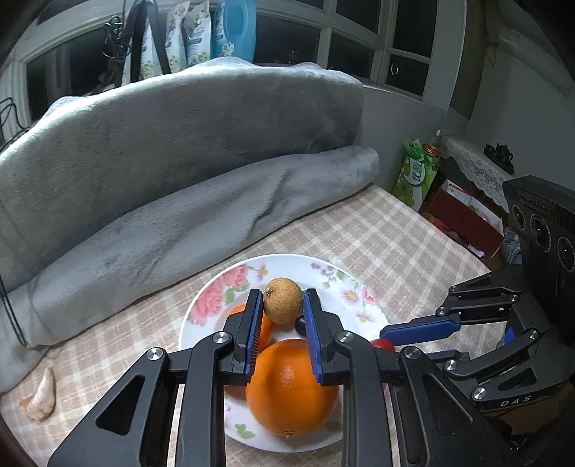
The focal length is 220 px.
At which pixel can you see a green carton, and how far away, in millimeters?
(413, 172), 602 millimeters

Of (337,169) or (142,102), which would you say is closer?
(142,102)

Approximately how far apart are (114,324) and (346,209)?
1.173 feet

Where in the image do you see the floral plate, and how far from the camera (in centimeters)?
(223, 297), 19.2 centimeters

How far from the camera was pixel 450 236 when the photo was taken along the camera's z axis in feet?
2.01

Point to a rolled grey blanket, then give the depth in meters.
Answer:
(172,200), 0.208 meters

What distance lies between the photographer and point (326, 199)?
31.9 centimetres

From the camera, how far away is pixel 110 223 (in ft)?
0.57

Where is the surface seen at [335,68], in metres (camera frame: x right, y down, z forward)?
(0.347, -1.141, 1.123)

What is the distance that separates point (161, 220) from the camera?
0.660 ft

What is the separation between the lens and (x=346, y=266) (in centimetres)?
26.2

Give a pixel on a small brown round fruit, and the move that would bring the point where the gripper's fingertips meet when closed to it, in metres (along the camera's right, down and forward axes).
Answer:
(282,300), offset (0.000, -0.001, -0.012)

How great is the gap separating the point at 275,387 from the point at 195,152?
0.738ft

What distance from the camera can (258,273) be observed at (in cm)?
21.2

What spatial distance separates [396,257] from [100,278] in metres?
0.36

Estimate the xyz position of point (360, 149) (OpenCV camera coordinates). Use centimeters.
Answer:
(14.3, -16.5, 36.7)

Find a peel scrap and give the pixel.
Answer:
(41, 393)

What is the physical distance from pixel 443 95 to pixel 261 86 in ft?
5.64

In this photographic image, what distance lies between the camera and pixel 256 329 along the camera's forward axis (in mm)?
90

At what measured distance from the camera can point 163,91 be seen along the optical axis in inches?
5.76

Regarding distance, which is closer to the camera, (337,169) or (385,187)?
(337,169)

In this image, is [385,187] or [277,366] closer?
[277,366]
